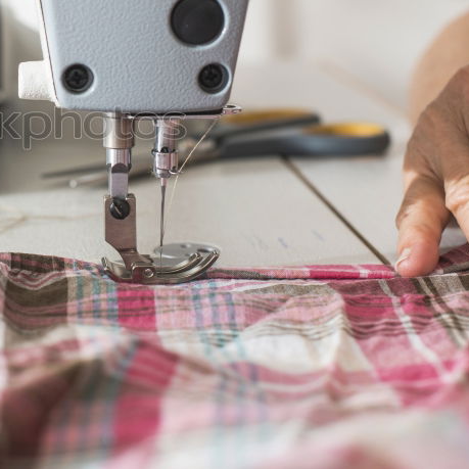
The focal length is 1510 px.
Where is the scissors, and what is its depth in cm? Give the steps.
Pixel: (266, 140)
Opposite edges: (45, 174), (382, 128)
Size in the image = sqrt((382 - 45)^2 + (174 - 128)^2) = 340 px
True size ≈ 18.6 cm
Distance = focal length * true size / size in the image = 1510 * 18.6 / 340 = 82.6 cm
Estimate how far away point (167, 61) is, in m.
0.596
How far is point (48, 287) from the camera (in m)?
0.627
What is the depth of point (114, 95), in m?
0.601
